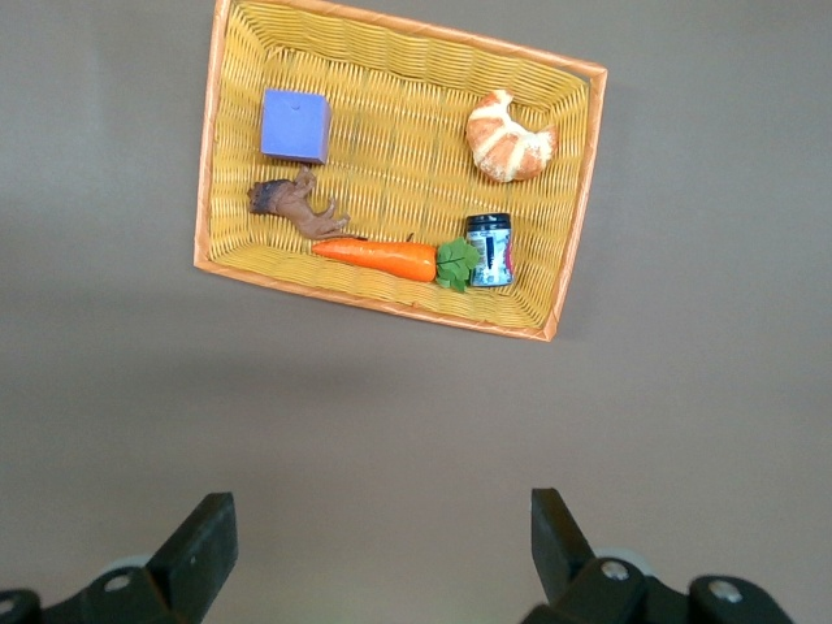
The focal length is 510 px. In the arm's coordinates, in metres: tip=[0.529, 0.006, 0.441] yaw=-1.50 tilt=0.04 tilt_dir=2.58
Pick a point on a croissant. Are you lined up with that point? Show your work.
Croissant: at (510, 152)
Where the gripper would land: (413, 316)
Offset right in the image ≈ 0.103 m
Offset up in the image ≈ 0.171 m
Image right, in the arm's axes = (cos(yaw), sin(yaw)) = (cos(-1.50), sin(-1.50)) = (0.071, -0.997)
Image up, in the arm's axes = (-sin(yaw), cos(yaw)) = (0.997, 0.071)
Move = offset right * image right + offset up * image up = 0.103 * (0.071, -0.997) + 0.171 * (0.997, 0.071) = (0.178, -0.091) m
Target = tip + move = (0.529, 0.006) + (0.178, -0.091) = (0.707, -0.085) m
Distance to move = sqrt(0.178^2 + (-0.091)^2) = 0.200 m
Lined up (within 0.02 m)? 0.200 >= 0.02, so no
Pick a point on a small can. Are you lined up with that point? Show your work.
Small can: at (489, 230)
Where the gripper would land: (413, 316)
Offset right in the image ≈ 0.083 m
Offset up in the image ≈ 0.090 m
Image right, in the arm's axes = (cos(yaw), sin(yaw)) = (cos(-1.50), sin(-1.50)) = (0.071, -0.997)
Image up, in the arm's axes = (-sin(yaw), cos(yaw)) = (0.997, 0.071)
Move = offset right * image right + offset up * image up = 0.083 * (0.071, -0.997) + 0.090 * (0.997, 0.071) = (0.096, -0.076) m
Target = tip + move = (0.529, 0.006) + (0.096, -0.076) = (0.625, -0.070) m
Distance to move = sqrt(0.096^2 + (-0.076)^2) = 0.122 m
Lined up (within 0.02 m)? 0.122 >= 0.02, so no
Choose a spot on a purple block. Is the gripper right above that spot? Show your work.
Purple block: at (295, 117)
Where the gripper would land: (413, 316)
Offset right in the image ≈ -0.116 m
Offset up in the image ≈ 0.207 m
Image right, in the arm's axes = (cos(yaw), sin(yaw)) = (cos(-1.50), sin(-1.50)) = (0.071, -0.997)
Image up, in the arm's axes = (-sin(yaw), cos(yaw)) = (0.997, 0.071)
Move = offset right * image right + offset up * image up = -0.116 * (0.071, -0.997) + 0.207 * (0.997, 0.071) = (0.198, 0.130) m
Target = tip + move = (0.529, 0.006) + (0.198, 0.130) = (0.727, 0.136) m
Distance to move = sqrt(0.198^2 + 0.130^2) = 0.237 m
Lined up (within 0.02 m)? 0.237 >= 0.02, so no
